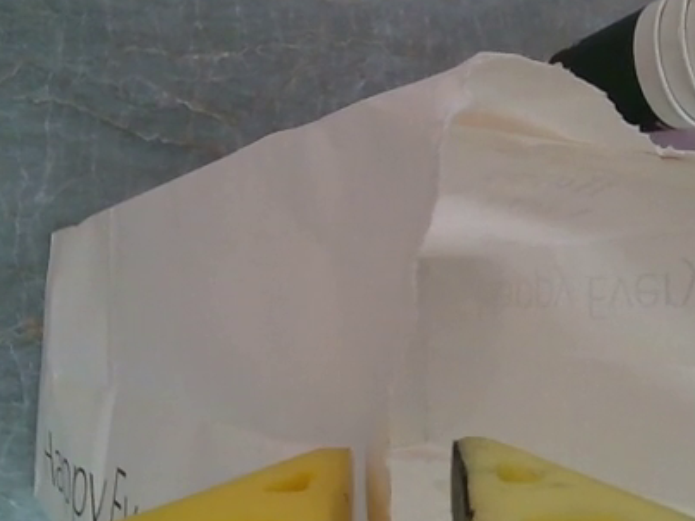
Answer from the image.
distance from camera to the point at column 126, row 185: 32 centimeters.
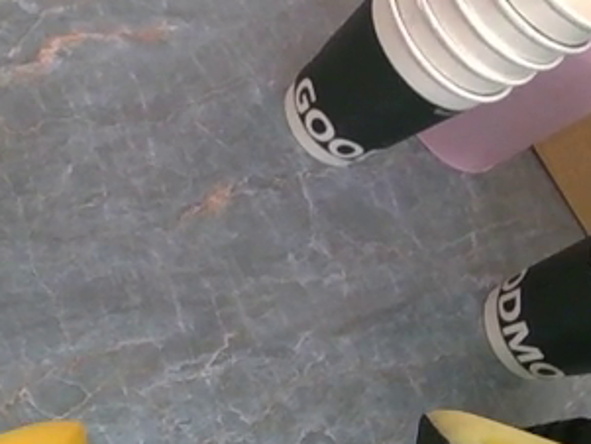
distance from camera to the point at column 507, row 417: 48 centimeters.
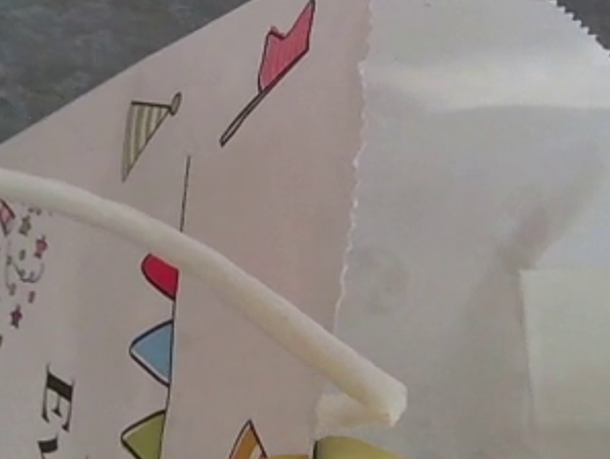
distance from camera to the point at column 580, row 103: 17 centimeters.
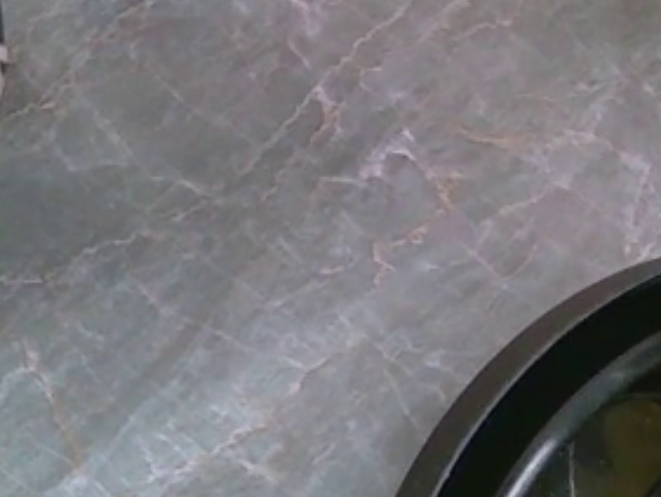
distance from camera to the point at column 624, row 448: 11 centimeters.
